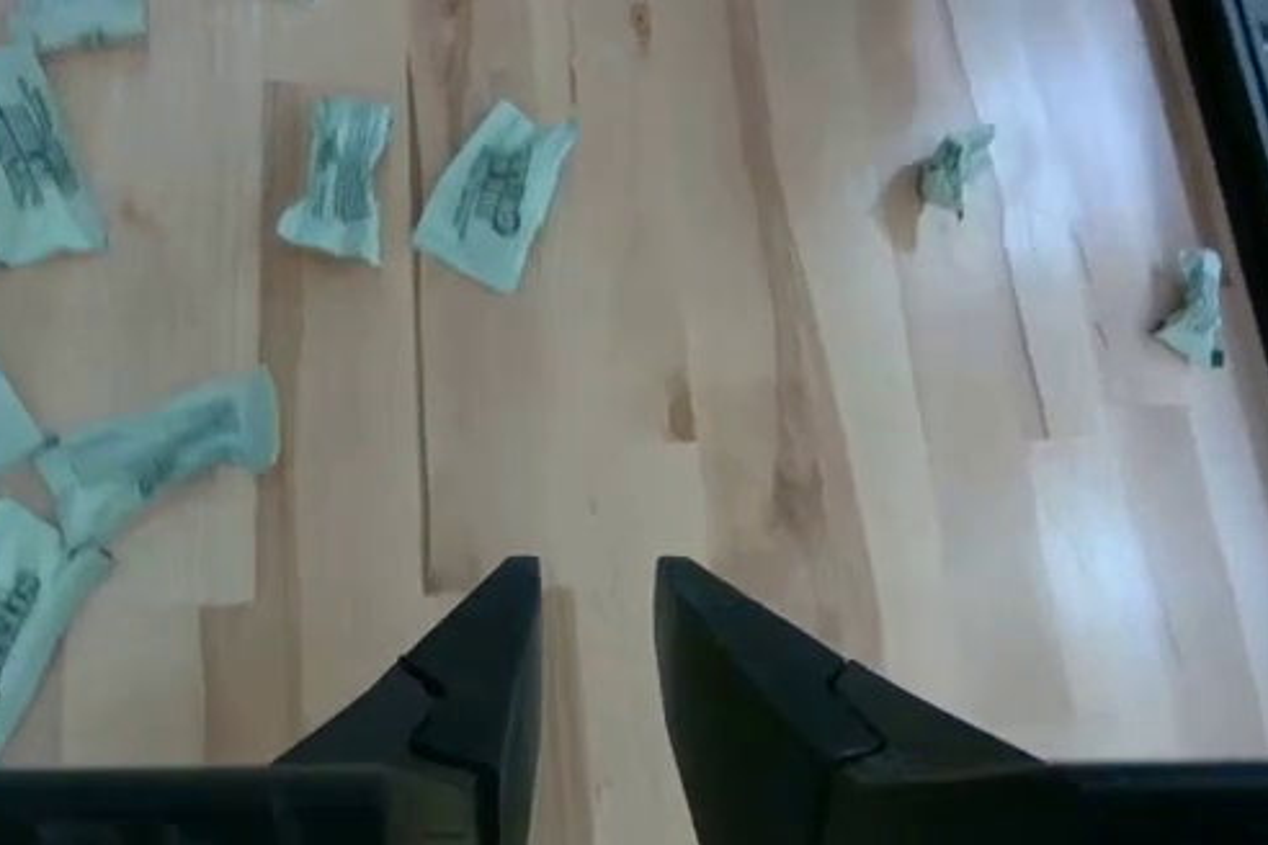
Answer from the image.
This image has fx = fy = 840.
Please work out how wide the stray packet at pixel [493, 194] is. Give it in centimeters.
3.3 cm.

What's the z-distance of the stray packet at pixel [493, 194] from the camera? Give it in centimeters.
25.6 cm.

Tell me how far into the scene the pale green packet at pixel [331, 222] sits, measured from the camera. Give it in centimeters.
23.6 cm.

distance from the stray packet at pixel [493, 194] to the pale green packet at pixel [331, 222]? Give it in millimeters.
51 mm.

